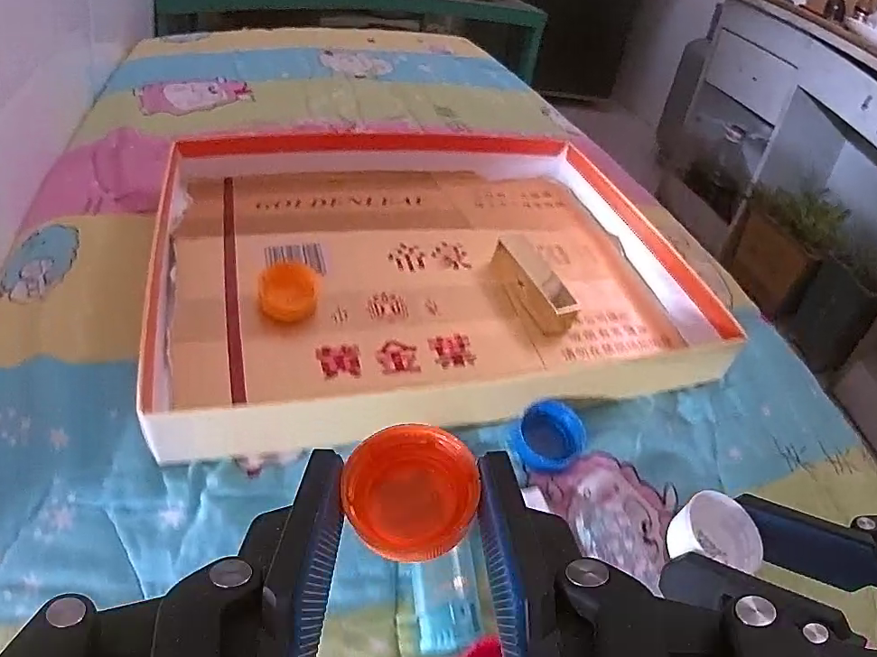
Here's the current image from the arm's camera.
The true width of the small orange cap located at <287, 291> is 3 centimetres.
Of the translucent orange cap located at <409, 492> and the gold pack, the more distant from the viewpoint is the gold pack.
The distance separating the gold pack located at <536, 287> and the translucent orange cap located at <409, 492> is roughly 19 centimetres.
